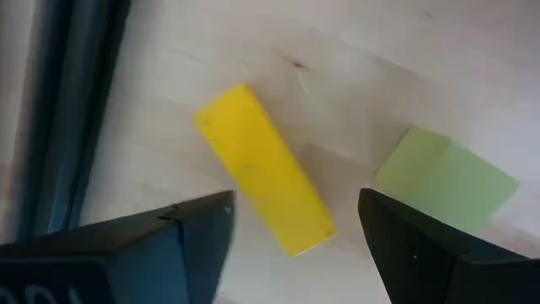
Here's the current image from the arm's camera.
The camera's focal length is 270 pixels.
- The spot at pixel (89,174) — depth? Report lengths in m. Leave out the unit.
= 0.138
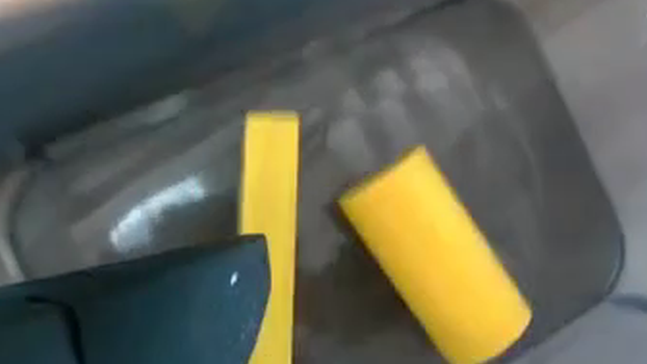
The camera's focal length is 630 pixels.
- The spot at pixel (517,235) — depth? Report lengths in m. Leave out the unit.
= 0.207
